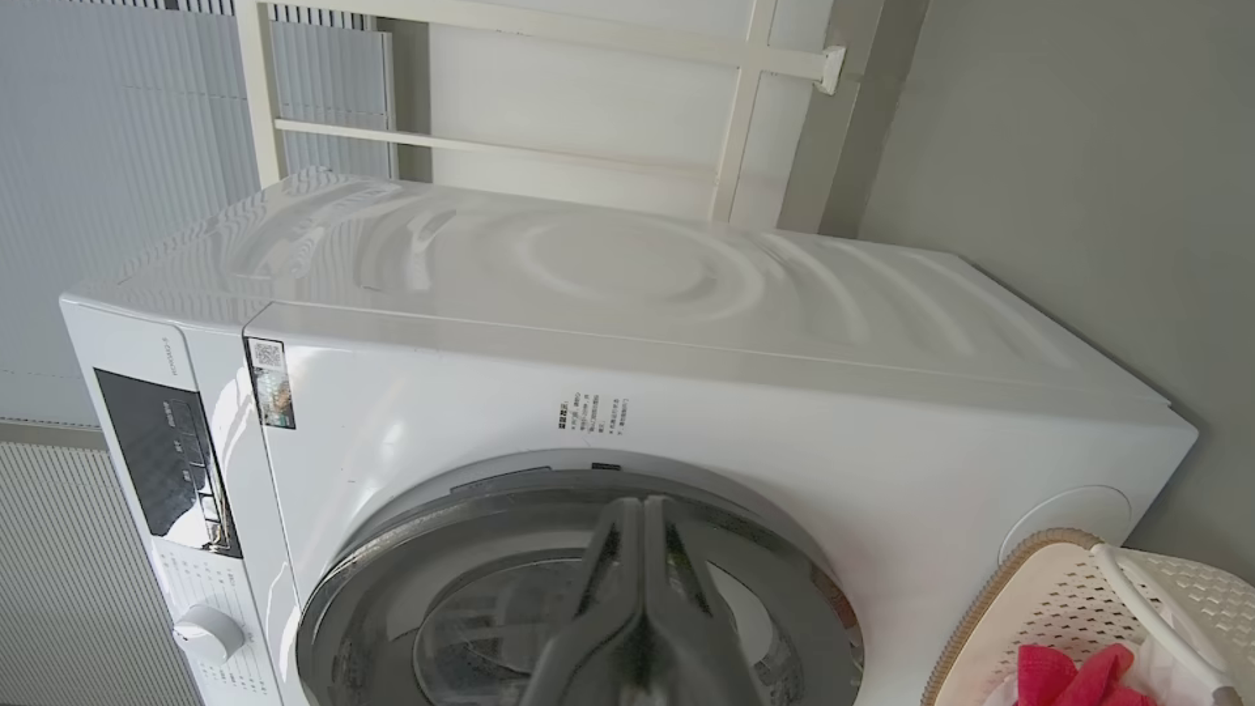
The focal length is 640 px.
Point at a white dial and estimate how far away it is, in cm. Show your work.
Pixel: (208, 634)
Opposite edges: (185, 612), (230, 657)
Size in pixels = √((230 − 185)² + (657 − 612)²) = 64 px
Actual size ≈ 5.6 cm
Distance from the camera = focal length × actual size / size in pixels = 640 × 5.6 / 64 = 56.0 cm
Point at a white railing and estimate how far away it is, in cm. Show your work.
Pixel: (748, 56)
Opposite edges: (246, 81), (837, 81)
Size in pixels = 837 − 246 = 591 px
Actual size ≈ 95.5 cm
Distance from the camera = focal length × actual size / size in pixels = 640 × 95.5 / 591 = 103.4 cm
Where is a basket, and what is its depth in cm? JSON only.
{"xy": [1073, 599], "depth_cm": 47.7}
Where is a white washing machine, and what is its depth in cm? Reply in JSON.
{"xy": [405, 366], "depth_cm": 41.7}
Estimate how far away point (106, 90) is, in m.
1.080
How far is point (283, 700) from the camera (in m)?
0.614
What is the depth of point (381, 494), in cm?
47.1
